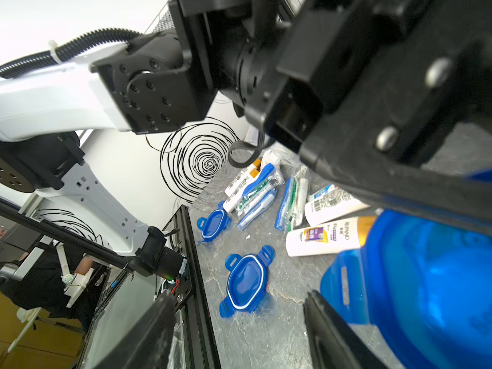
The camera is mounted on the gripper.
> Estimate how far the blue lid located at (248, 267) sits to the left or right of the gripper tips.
0.014 m right
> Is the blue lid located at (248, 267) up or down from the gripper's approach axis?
down
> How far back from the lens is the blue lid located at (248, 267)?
0.364 m
